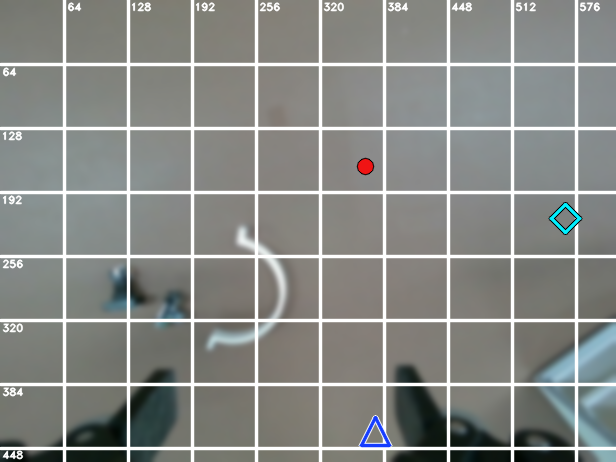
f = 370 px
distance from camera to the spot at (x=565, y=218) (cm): 54.9
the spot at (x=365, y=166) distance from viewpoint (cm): 54.4
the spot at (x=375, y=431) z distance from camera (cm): 60.2
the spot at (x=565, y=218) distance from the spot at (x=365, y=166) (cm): 30.8
